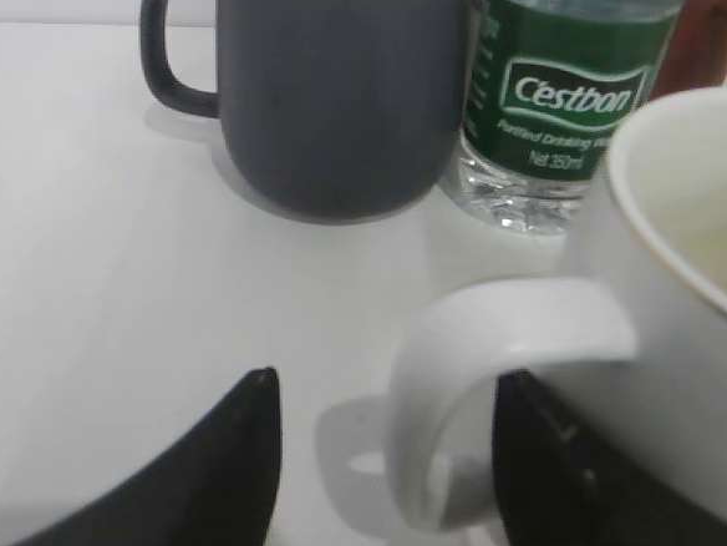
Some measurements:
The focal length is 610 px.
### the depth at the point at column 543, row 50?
I'd say 17.6 cm.

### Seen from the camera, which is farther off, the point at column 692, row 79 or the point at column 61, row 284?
The point at column 692, row 79 is the farther one.

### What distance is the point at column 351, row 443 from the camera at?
15.5 cm from the camera.

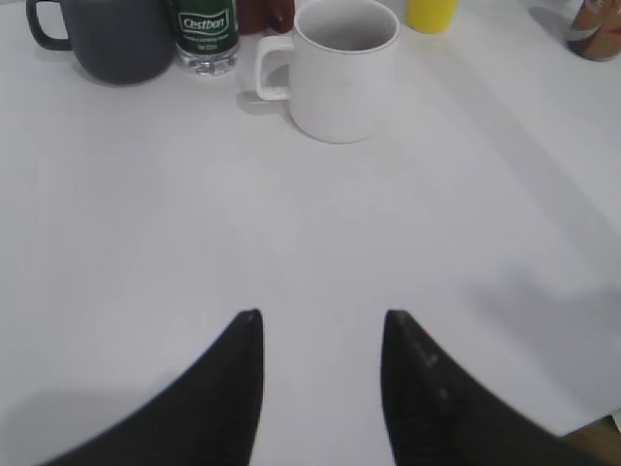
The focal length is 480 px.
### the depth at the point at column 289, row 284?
I'd say 31.9 cm.

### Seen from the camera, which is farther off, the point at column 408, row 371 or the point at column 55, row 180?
The point at column 55, row 180 is the farther one.

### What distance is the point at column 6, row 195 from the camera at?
35.7 cm from the camera.

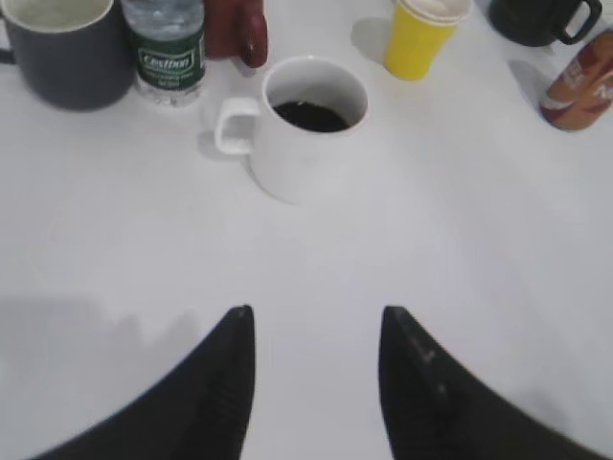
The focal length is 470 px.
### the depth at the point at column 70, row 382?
I'd say 29.5 cm.

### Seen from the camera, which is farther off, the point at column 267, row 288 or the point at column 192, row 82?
The point at column 192, row 82 is the farther one.

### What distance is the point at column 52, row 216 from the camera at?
35.1 cm from the camera.

